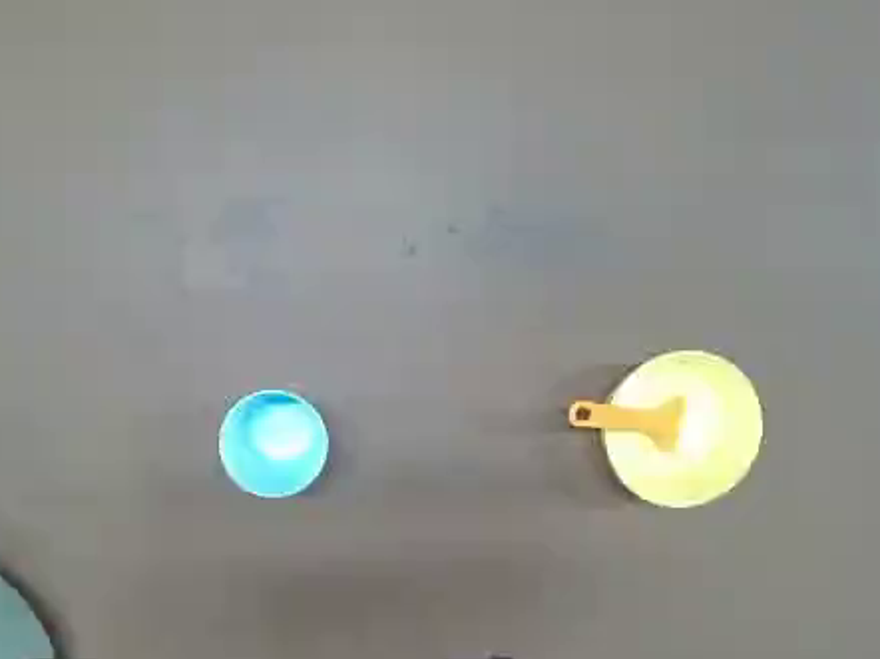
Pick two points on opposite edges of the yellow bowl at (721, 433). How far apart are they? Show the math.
Physical size ~ 11.9 cm
Edges: (682, 351), (682, 506)
Size in pixels = 506 - 351 = 155 px
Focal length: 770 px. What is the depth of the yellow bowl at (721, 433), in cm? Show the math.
Depth = focal length * physical size / size in pixels = 770 * 11.9 / 155 = 59.1 cm
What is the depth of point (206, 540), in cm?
63.8
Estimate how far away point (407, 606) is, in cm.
64.4
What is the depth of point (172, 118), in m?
0.59
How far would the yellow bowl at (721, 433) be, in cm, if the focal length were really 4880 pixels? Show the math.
Depth = focal length * physical size / size in pixels = 4880 * 11.9 / 155 = 374.7 cm
